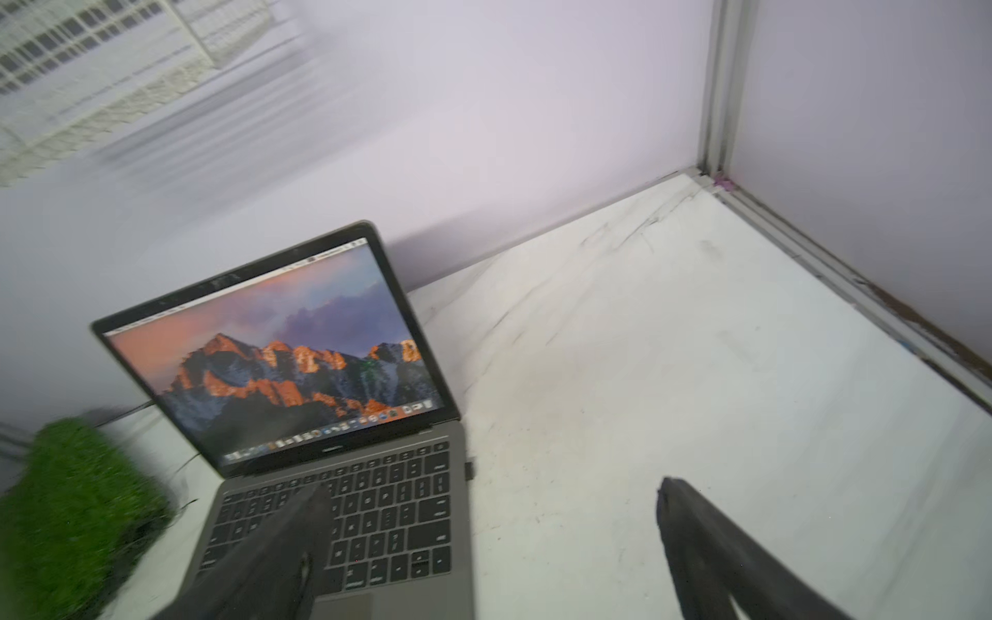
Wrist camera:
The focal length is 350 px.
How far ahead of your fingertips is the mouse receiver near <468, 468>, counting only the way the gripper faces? about 166 millimetres
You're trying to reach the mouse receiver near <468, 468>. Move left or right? left
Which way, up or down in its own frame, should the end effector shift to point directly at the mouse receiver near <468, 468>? down
